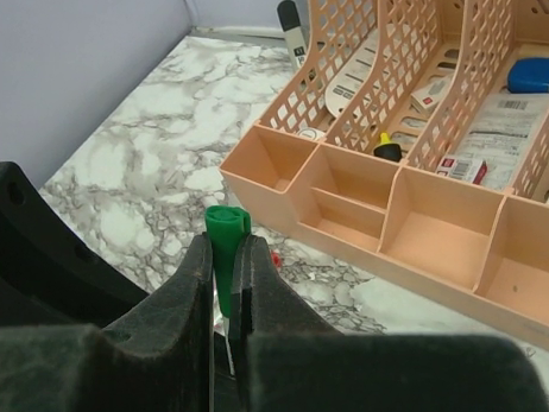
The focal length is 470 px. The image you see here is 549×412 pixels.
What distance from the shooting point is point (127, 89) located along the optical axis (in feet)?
2.572

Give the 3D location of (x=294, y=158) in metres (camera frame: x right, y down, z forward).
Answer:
(0.020, -0.049, 0.477)

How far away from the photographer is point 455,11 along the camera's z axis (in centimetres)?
52.9

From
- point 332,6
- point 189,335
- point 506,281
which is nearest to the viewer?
point 189,335

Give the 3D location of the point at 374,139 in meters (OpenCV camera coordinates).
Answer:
(0.108, -0.072, 0.506)

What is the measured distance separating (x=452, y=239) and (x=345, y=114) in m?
0.147

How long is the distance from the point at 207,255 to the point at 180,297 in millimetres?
29

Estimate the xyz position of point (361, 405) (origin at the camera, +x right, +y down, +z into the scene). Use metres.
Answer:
(0.006, 0.013, 0.032)

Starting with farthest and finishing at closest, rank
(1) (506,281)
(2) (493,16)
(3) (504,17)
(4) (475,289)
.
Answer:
(3) (504,17)
(2) (493,16)
(1) (506,281)
(4) (475,289)

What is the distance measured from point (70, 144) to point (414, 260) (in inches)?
22.66

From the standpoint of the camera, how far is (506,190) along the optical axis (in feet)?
1.114

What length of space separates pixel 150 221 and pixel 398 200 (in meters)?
0.309

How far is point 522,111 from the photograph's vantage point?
458 millimetres

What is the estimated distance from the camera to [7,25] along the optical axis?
1.995 feet

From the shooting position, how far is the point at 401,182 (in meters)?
0.386

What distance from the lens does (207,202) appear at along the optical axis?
1.821 feet

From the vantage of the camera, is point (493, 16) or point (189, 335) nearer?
point (189, 335)

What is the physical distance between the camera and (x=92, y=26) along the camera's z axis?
0.699m

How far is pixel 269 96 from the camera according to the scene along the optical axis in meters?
0.633

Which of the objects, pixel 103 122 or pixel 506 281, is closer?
pixel 506 281

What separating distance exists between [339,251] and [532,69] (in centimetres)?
27.5

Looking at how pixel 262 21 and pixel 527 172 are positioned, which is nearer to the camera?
pixel 527 172

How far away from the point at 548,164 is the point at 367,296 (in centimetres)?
20.3
